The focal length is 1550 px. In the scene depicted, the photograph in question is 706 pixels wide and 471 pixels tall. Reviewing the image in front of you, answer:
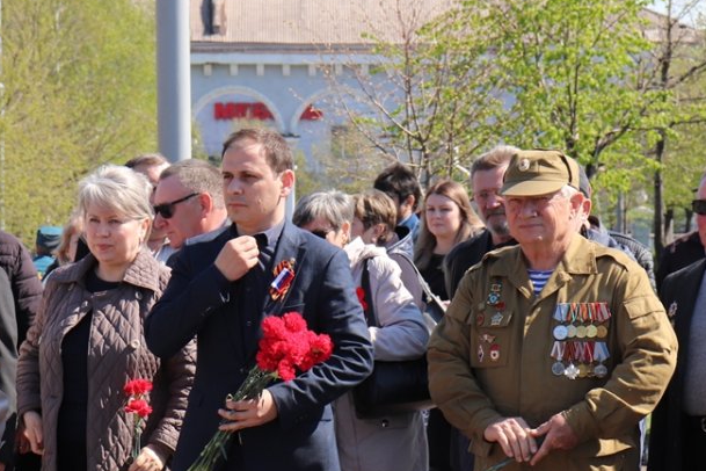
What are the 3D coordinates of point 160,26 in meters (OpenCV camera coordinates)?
(-1.18, -1.29, 9.55)

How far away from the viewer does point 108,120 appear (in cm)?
5448

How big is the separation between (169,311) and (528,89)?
20.1 metres

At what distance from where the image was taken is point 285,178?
562 centimetres

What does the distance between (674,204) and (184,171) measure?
122 ft

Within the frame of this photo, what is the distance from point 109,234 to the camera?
19.5 feet

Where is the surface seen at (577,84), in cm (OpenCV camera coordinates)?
(358, -241, 2475)

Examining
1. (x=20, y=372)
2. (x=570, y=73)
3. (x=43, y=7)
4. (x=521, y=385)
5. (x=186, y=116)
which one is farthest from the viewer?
(x=43, y=7)

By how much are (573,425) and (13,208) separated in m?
32.0

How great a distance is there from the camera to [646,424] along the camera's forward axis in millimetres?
10560

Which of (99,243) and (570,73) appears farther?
(570,73)

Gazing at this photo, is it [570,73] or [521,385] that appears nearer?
[521,385]

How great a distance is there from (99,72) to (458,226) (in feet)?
159

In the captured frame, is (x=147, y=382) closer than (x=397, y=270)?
Yes

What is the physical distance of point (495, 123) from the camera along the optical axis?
84.6ft

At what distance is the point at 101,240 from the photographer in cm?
594

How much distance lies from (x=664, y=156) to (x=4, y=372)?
31.7 m

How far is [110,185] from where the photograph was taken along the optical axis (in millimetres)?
5958

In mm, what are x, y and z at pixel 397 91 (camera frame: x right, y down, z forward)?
(857, -2807, 30220)

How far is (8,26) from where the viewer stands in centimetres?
4130

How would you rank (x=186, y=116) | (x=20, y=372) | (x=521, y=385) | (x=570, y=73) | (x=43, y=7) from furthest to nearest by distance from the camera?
(x=43, y=7)
(x=570, y=73)
(x=186, y=116)
(x=20, y=372)
(x=521, y=385)

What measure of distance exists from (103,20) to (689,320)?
2082 inches

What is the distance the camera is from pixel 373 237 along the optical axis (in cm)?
862
